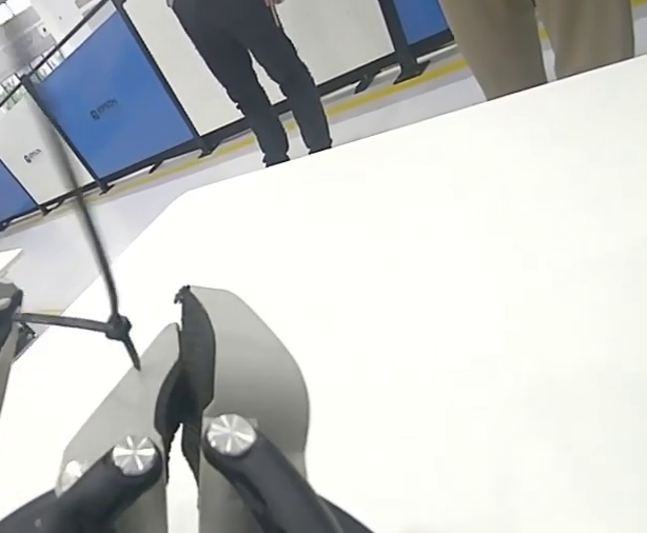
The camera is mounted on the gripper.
What distance separates the table seen at (564, 326) from the camera?
=> Roughly 26 cm.
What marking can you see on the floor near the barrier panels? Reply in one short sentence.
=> There is a yellow line running along the floor.
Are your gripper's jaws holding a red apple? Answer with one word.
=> No
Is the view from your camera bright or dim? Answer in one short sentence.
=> The view is bright, with the white surface looking washed out.
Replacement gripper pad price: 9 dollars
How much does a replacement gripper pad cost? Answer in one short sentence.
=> A replacement gripper pad costs 9 dollars.
